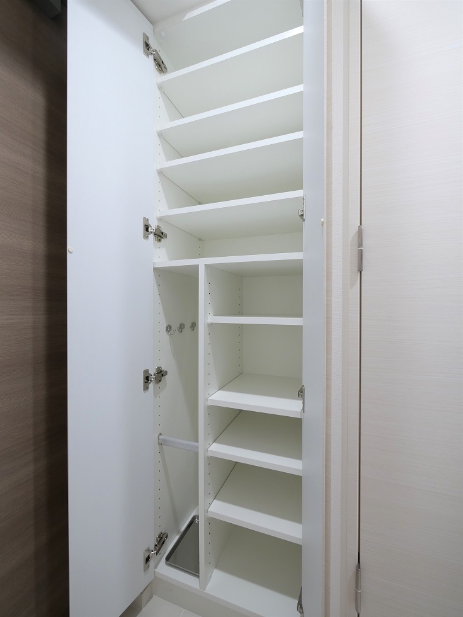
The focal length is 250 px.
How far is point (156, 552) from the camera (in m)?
0.823
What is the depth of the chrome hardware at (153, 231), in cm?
83.0
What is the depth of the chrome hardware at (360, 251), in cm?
59.7
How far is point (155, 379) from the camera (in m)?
0.819
